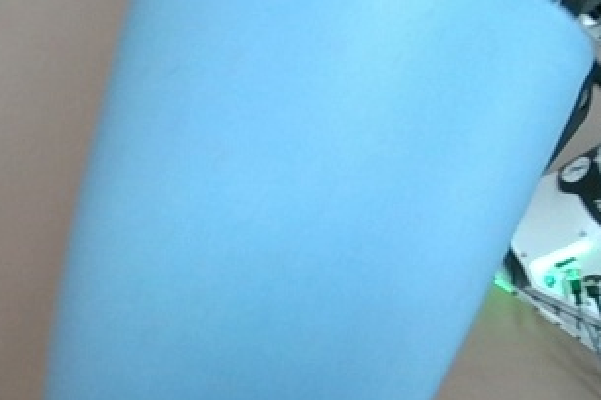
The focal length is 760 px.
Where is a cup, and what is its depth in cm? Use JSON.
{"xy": [304, 251], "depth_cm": 14.9}
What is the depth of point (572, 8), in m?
0.242
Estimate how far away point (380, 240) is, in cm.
14.9
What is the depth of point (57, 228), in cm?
64.5
